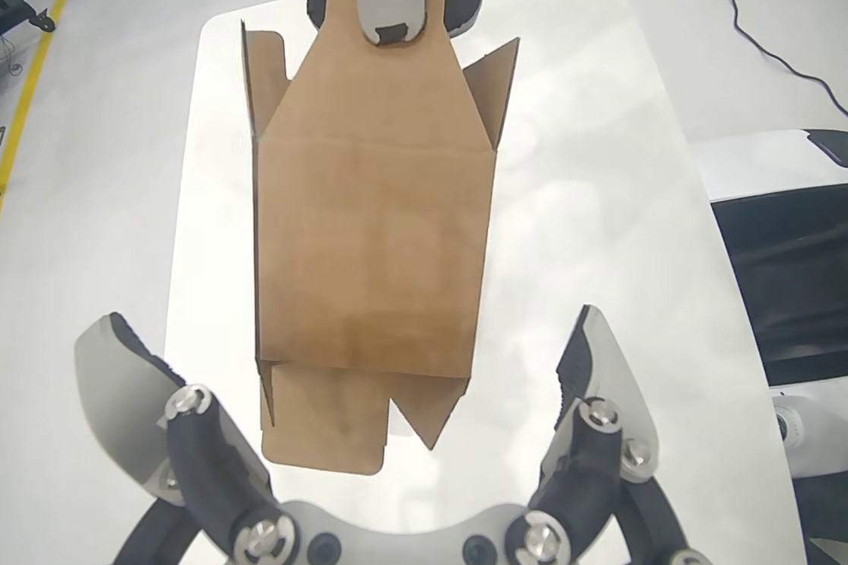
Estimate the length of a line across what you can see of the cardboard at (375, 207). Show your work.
Physical span ~ 16.0 cm
Edges: (369, 473), (380, 47)
Apparent span = sqrt((380 - 369)**2 + (473 - 47)**2) = 426 px
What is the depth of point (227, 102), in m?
0.478
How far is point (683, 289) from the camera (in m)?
0.341
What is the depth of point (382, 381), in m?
0.138
